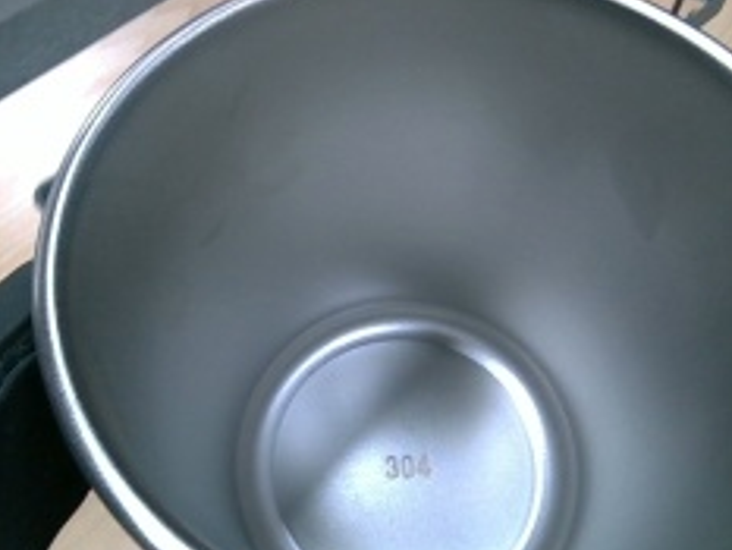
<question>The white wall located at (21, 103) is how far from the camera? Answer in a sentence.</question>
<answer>I'd need a view that shows the white wall, and this one doesn't.</answer>
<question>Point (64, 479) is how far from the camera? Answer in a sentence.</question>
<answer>Point (64, 479) sits about 78 millimetres away.</answer>
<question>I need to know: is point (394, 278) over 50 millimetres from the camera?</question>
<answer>Yes.</answer>
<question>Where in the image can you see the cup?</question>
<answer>(460, 309)</answer>
